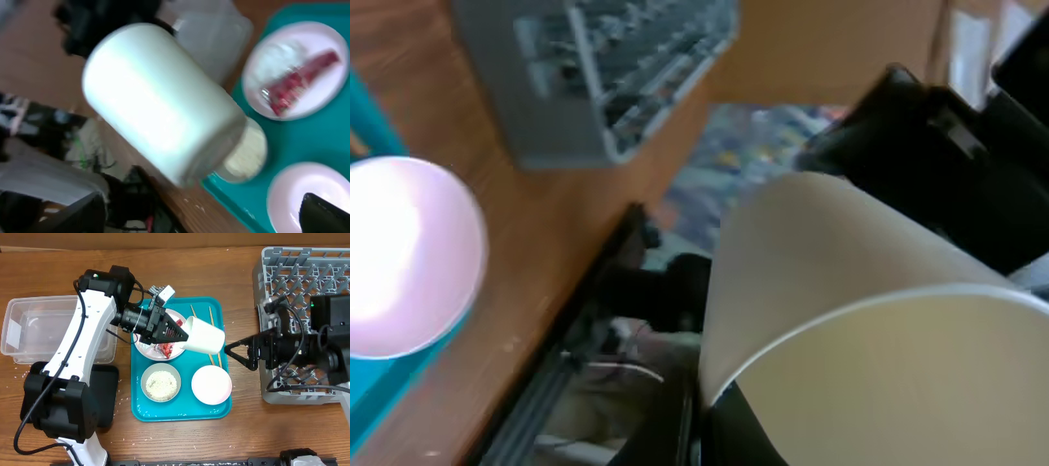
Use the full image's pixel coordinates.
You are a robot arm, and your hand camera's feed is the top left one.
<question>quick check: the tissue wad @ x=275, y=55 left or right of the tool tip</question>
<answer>right</answer>
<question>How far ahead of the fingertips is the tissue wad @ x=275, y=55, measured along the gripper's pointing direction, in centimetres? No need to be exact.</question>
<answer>37 cm</answer>
